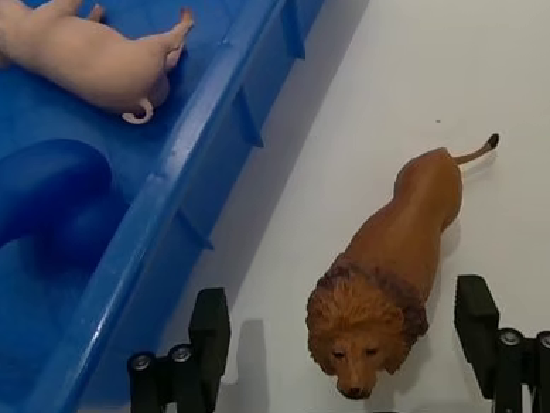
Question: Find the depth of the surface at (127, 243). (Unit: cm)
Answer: 15.1 cm.

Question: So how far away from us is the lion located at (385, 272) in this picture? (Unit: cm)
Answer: 15.2 cm.

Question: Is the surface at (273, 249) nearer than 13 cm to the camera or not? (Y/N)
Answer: N.

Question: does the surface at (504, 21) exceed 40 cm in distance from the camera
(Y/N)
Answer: N.

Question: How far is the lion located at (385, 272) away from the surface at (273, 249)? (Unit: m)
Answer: 0.074 m.

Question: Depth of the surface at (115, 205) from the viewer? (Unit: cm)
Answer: 21.0 cm.

